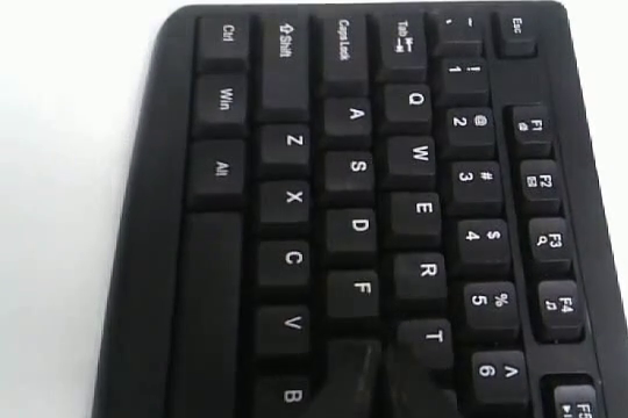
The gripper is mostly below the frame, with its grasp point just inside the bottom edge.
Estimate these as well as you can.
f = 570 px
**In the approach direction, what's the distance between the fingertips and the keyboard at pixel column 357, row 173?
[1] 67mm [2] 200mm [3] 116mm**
[1] 67mm

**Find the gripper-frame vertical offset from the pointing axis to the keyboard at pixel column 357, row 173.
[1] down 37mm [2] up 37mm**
[2] up 37mm

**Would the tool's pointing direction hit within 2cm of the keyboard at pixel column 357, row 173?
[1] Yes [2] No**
[2] No

